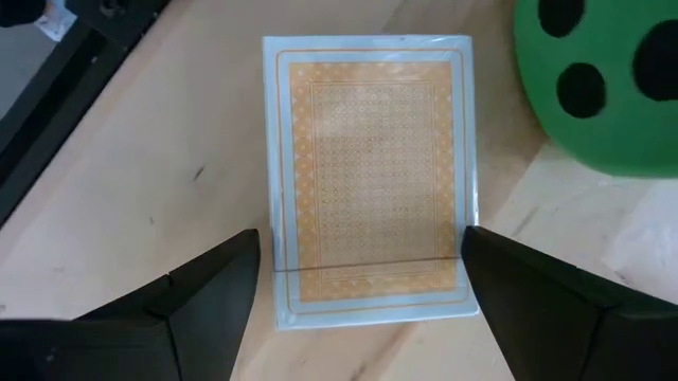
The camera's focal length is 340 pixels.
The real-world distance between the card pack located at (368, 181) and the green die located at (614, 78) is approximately 71 mm.
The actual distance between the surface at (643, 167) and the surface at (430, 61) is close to 65 mm.
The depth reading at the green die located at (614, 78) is 90 mm.
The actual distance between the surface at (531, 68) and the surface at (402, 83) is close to 50 mm.
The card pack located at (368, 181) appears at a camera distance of 105 mm.
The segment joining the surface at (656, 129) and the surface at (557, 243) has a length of 59 mm.
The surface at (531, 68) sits 118 mm from the camera.
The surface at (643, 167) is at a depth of 92 mm.
